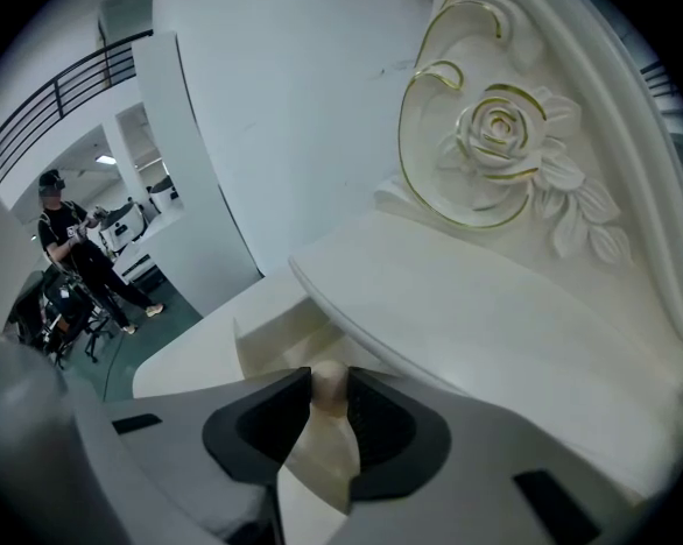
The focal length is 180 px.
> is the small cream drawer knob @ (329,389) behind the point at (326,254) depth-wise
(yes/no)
No.
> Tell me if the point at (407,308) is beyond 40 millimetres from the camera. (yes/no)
Yes.
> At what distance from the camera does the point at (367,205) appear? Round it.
~25 centimetres.
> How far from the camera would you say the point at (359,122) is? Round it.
~18 centimetres.
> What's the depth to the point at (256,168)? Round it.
~43 centimetres.
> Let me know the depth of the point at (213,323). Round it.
~23 centimetres.
